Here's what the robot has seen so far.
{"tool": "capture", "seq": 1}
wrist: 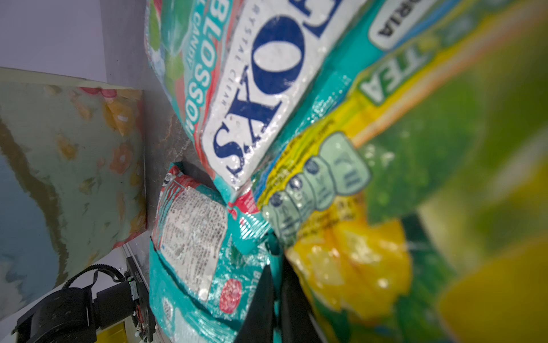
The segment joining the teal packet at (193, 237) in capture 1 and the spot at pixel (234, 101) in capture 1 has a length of 81 mm.
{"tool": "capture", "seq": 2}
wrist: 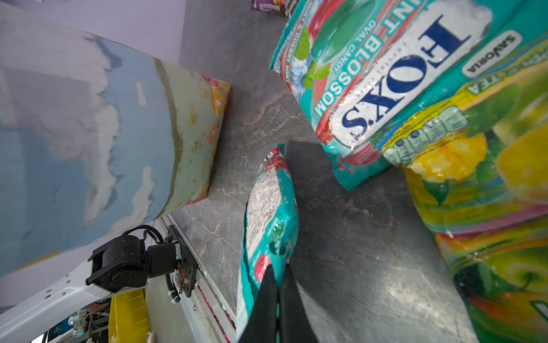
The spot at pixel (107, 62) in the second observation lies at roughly 158 mm from the camera.
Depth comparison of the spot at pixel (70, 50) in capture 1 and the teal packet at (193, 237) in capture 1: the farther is the spot at pixel (70, 50) in capture 1.
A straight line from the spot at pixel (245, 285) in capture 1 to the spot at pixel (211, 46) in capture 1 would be 99 mm long.
